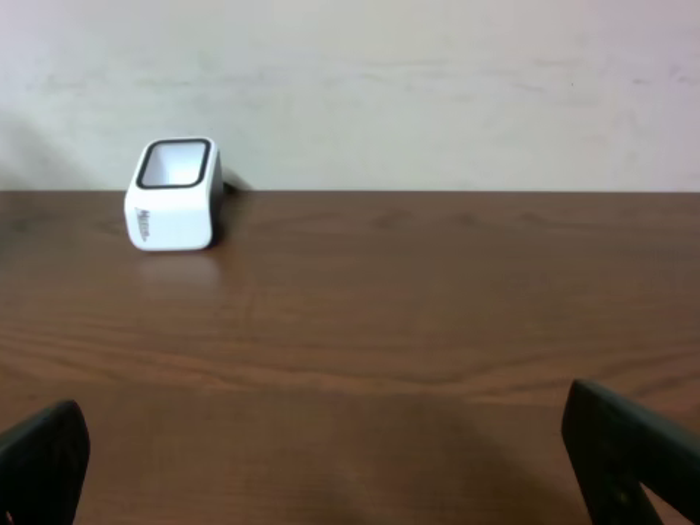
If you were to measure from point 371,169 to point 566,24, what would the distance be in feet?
0.850

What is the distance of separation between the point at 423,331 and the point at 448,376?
0.049 meters

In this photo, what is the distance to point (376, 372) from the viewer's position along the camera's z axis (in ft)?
1.119

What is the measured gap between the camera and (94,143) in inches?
23.50

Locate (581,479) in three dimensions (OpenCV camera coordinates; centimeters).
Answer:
(4.4, 4.2, 9.4)

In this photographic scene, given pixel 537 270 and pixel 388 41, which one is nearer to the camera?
pixel 537 270

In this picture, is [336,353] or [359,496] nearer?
[359,496]

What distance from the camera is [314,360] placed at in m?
0.351

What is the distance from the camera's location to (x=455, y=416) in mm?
309

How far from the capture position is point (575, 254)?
482 mm

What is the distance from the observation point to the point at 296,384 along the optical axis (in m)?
0.330

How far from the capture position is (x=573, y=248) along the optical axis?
0.491m

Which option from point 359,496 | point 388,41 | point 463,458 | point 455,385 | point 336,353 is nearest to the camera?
point 359,496

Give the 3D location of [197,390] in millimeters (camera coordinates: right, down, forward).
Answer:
(-107, 90, 325)

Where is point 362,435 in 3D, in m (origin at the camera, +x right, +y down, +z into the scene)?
(0.007, 0.107, 0.295)

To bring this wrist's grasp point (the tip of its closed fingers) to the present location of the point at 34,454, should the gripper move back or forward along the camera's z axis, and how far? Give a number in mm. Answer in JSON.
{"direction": "back", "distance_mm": 20}

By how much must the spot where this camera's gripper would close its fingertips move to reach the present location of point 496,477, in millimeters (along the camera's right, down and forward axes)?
(89, 87, 178)

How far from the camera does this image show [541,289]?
0.430m

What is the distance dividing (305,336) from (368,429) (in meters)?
0.101

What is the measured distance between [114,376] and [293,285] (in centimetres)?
17.0

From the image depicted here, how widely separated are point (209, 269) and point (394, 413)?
0.242 metres

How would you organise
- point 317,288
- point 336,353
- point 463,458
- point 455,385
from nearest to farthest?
point 463,458 → point 455,385 → point 336,353 → point 317,288

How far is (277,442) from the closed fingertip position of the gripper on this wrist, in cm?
21.3

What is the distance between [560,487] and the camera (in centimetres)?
26.8

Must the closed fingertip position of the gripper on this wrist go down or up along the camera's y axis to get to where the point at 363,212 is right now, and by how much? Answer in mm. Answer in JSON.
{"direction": "up", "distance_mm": 94}

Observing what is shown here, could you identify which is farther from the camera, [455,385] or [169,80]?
[169,80]

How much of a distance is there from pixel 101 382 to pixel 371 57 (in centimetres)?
42.9
